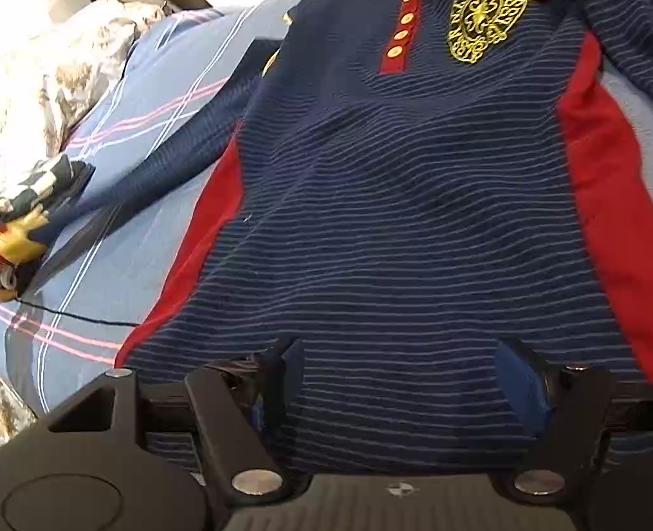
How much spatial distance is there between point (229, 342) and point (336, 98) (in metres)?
0.20

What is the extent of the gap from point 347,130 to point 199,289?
5.84 inches

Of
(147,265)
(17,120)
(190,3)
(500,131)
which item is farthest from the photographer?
(190,3)

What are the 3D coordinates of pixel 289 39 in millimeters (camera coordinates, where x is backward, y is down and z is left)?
(-443, -222, 43)

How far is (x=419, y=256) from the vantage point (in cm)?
24.0

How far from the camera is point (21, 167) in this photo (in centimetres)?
77.4

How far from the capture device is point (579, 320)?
17.3 centimetres

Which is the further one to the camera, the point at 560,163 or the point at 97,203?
the point at 97,203

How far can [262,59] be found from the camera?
46.8 cm

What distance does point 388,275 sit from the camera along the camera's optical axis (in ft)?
0.80

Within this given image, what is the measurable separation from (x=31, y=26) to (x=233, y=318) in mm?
1241

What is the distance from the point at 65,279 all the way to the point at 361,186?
15.92 inches

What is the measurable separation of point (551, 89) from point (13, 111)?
955 millimetres

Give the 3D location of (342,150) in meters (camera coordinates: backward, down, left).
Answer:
(-0.314, -0.076, -0.010)

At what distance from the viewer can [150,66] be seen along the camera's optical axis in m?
0.78

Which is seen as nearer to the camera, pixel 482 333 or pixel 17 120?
pixel 482 333

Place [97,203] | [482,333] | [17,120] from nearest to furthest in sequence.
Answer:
1. [482,333]
2. [97,203]
3. [17,120]

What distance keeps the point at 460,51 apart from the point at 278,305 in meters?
0.22

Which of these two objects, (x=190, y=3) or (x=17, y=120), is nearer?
(x=17, y=120)

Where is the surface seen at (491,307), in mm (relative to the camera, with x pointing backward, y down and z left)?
(-203, 19, -72)

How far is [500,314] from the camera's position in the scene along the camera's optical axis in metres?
0.20

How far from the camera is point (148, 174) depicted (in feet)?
1.63

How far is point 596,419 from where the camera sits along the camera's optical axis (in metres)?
0.07
